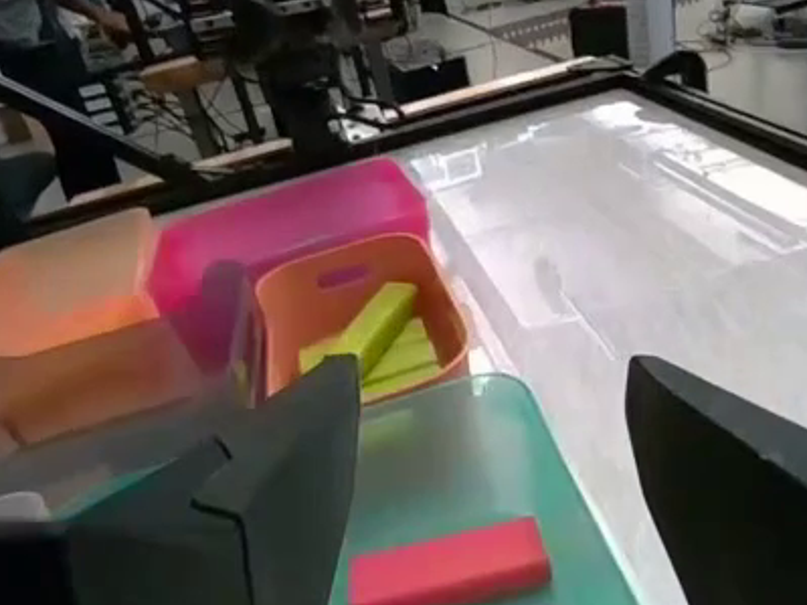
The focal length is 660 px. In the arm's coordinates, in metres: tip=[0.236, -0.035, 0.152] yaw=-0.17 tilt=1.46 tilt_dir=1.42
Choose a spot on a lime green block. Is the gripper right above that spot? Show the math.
Lime green block: at (373, 330)
Where the gripper would land: below the picture
Error right in the picture ≈ -0.069 m
Error up in the picture ≈ 0.225 m
Picture right, in the arm's axes = (cos(yaw), sin(yaw)) = (cos(-0.17), sin(-0.17)) = (0.986, -0.169)
Picture up, in the arm's axes = (-sin(yaw), cos(yaw)) = (0.169, 0.986)
Move = error right × picture right + error up × picture up = -0.069 × (0.986, -0.169) + 0.225 × (0.169, 0.986) = (-0.030, 0.234) m
Target = tip + move = (0.236, -0.035) + (-0.030, 0.234) = (0.206, 0.199) m
Distance to move = √((-0.030)² + 0.234²) = 0.236 m
Lined up (within 0.02 m)? 0.236 ≥ 0.02, so no
